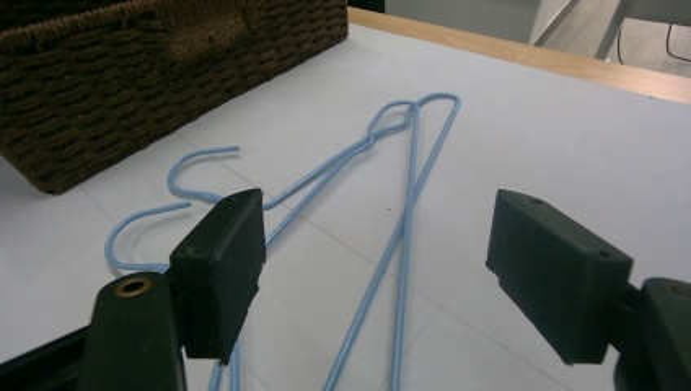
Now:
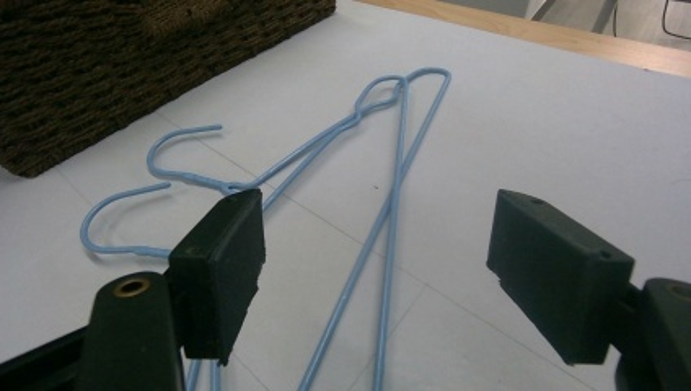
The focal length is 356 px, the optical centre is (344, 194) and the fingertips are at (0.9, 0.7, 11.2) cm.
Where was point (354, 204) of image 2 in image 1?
[368, 225]
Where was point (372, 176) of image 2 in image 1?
[385, 198]
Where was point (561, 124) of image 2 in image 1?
[568, 149]
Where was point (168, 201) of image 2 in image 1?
[188, 219]
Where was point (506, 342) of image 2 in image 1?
[518, 364]
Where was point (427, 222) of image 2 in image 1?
[439, 243]
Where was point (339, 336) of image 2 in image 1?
[355, 356]
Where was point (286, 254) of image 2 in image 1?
[302, 276]
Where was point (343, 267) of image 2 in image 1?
[357, 288]
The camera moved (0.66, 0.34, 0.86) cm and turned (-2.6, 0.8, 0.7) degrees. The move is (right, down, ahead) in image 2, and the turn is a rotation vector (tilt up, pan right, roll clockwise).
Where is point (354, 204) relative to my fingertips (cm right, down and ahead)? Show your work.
Same point in image 1: (368, 225)
Lens distortion: small
With the camera's turn undone = (368, 225) rotated by (2.6, -0.8, -0.7) degrees = (363, 208)
Shift in x = 363 − 354 = 9 px, too small to triangulate
Depth by eye ≈ 23.9 cm
Right of the camera = (x − centre x) × depth / focal length = (354 − 344) × 23.9 / 356 = 0.7 cm
Down from the camera = (y − centre y) × depth / focal length = (204 − 194) × 23.9 / 356 = 0.7 cm
From the fingertips = (right, down, depth) − fingertips = (0.7, 0.7, 23.9) − (0.9, 0.7, 11.2) = (-0.2, 0.0, 12.7) cm
Between the fingers? no
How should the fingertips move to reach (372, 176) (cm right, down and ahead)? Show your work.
Same point in image 1: (385, 198)
Lens distortion: small
With the camera's turn undone = (385, 198) rotated by (2.6, -0.8, -0.7) degrees = (380, 181)
Shift in x = 380 − 372 = 8 px, too small to triangulate
Depth by eye ≈ 25.4 cm
Right of the camera = (x − centre x) × depth / focal length = (372 − 344) × 25.4 / 356 = 2.0 cm
Down from the camera = (y − centre y) × depth / focal length = (176 − 194) × 25.4 / 356 = -1.3 cm
From the fingertips = (right, down, depth) − fingertips = (2.0, -1.3, 25.4) − (0.9, 0.7, 11.2) = (1.1, -2.0, 14.2) cm
Between the fingers? no
